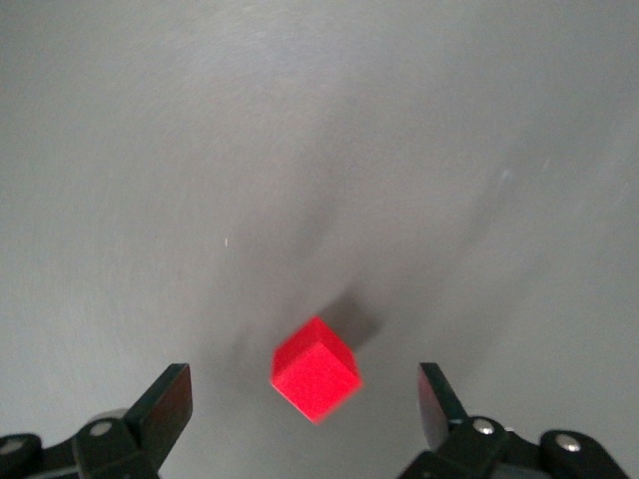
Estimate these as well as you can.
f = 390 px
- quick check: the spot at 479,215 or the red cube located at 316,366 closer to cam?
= red cube located at 316,366
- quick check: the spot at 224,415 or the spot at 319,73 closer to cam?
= spot at 319,73
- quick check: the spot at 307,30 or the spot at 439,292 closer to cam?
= spot at 307,30
